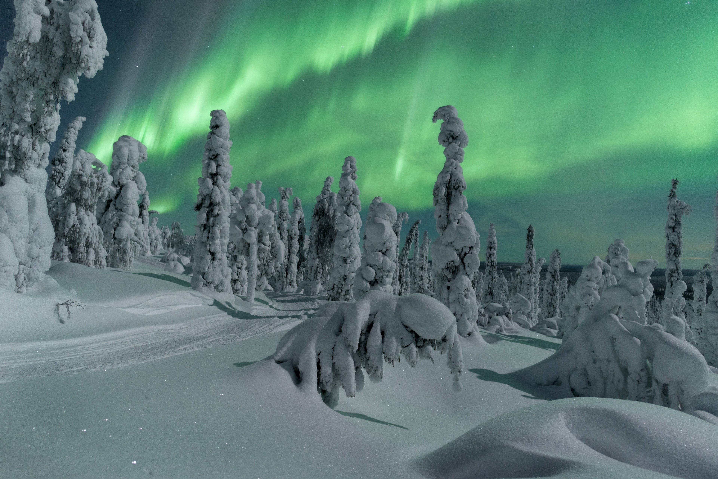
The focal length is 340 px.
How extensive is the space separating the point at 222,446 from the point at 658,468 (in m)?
3.63

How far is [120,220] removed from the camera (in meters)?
22.7

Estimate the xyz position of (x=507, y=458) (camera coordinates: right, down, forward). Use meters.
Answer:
(1.25, 1.84, 2.87)

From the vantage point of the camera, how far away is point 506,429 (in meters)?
3.26

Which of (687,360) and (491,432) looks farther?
(687,360)

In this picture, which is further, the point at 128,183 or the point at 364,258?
the point at 128,183

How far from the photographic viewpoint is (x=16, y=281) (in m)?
9.71

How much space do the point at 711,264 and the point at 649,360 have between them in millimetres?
14817

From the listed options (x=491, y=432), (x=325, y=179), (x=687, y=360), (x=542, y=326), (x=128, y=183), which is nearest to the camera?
(x=491, y=432)

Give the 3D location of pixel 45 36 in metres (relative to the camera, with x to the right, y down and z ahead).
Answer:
(-9.48, -6.16, 10.37)

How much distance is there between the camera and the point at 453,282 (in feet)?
49.7

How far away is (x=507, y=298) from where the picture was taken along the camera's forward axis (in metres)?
56.9

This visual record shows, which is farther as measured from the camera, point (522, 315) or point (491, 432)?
point (522, 315)

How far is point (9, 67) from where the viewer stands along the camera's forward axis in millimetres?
10250

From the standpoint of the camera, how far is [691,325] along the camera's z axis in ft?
74.5

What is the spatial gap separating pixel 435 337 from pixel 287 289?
35.4 meters

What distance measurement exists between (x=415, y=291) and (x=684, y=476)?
38.4m

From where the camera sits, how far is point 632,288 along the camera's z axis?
9.76 meters

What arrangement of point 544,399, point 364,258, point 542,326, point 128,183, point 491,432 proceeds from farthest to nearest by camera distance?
point 542,326
point 128,183
point 364,258
point 544,399
point 491,432

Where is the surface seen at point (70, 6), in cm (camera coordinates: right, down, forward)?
(-864, -699, 1026)

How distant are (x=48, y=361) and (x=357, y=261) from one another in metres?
17.5

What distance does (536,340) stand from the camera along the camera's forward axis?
64.2ft

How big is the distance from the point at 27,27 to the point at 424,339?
542 inches
